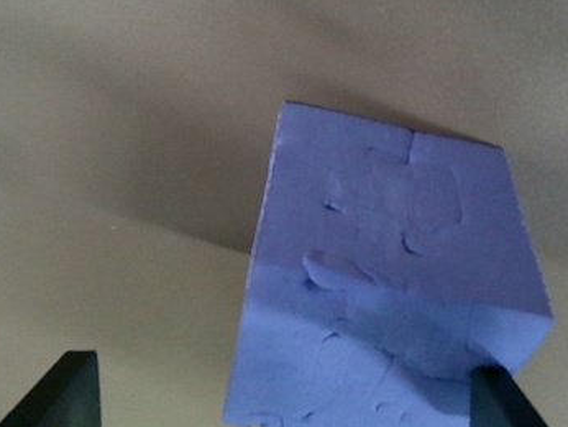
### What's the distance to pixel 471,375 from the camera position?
Depth: 141 millimetres.

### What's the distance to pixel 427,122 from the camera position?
Depth: 168 millimetres.

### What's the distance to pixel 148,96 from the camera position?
Depth: 174 millimetres.

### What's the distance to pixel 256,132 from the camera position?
Depth: 177 millimetres.

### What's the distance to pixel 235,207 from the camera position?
Depth: 196 millimetres.

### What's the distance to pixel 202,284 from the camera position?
Depth: 220 millimetres.

